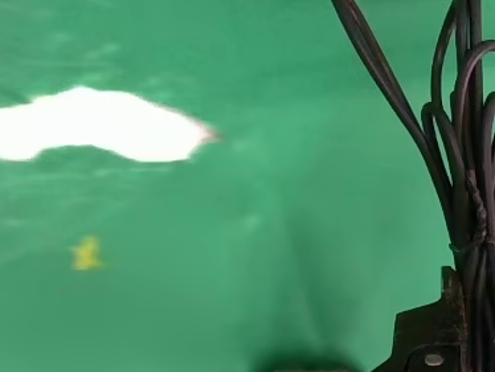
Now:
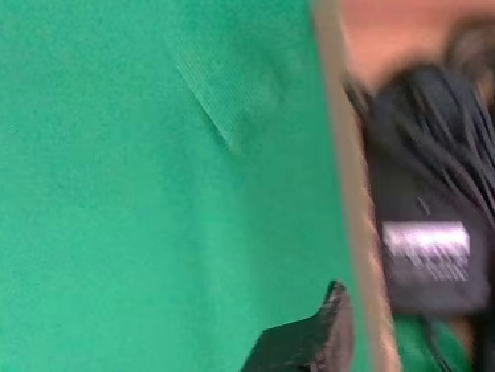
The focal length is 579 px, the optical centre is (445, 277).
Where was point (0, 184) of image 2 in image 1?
out of view
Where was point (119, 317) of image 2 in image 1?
out of view
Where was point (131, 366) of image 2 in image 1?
out of view
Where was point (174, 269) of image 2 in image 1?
out of view
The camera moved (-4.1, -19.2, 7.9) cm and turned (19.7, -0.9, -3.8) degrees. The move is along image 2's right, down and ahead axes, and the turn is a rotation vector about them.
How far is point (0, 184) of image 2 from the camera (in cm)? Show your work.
Same point in image 1: out of view, so can't triangulate
Estimated depth ≈ 21.1 cm
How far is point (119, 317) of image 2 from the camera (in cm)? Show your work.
Same point in image 1: out of view, so can't triangulate
Estimated depth ≈ 22.2 cm
